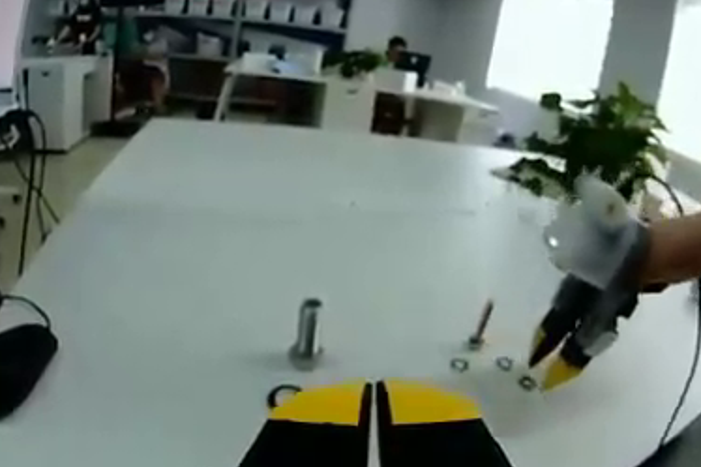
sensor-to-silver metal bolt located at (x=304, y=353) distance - 0.346 metres
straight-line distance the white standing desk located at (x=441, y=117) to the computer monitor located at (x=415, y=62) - 0.651 metres
